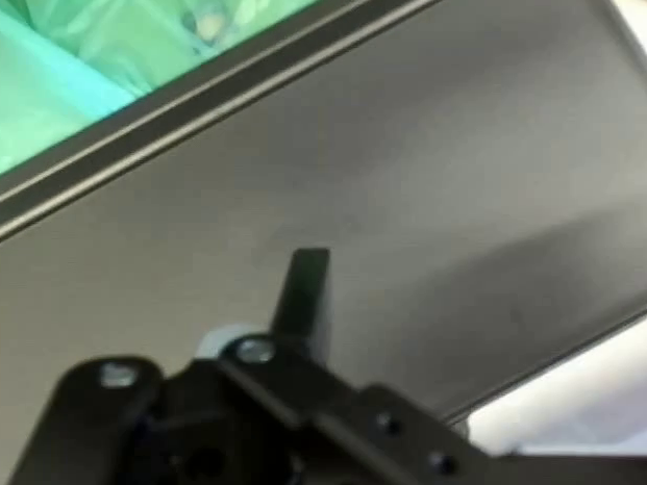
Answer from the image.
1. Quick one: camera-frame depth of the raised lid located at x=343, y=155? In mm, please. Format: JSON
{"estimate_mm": 228}
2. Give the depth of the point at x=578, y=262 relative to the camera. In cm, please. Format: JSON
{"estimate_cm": 20.3}
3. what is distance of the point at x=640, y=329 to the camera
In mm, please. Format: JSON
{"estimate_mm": 392}
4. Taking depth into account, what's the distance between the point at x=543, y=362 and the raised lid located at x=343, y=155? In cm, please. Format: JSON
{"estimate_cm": 8.3}
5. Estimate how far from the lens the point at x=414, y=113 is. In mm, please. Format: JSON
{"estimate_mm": 225}
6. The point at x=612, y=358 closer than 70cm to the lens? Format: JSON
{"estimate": true}
